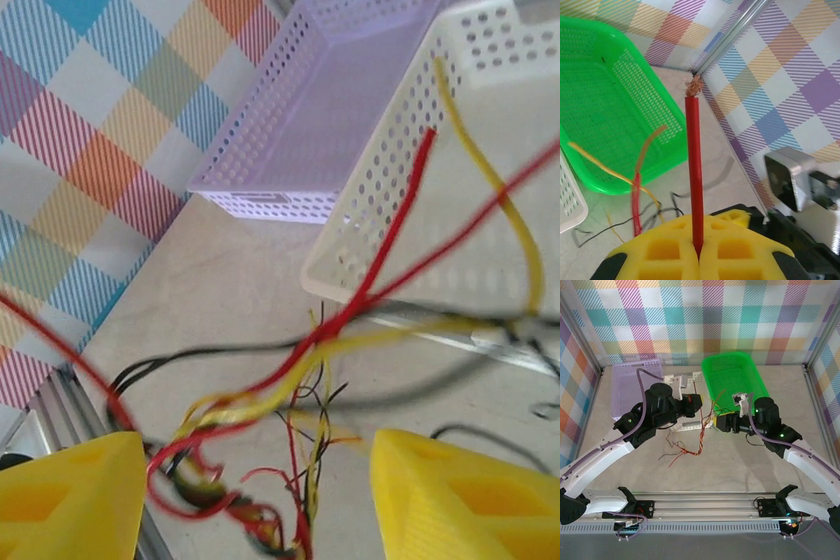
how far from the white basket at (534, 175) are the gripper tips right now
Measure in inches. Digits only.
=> 14.7
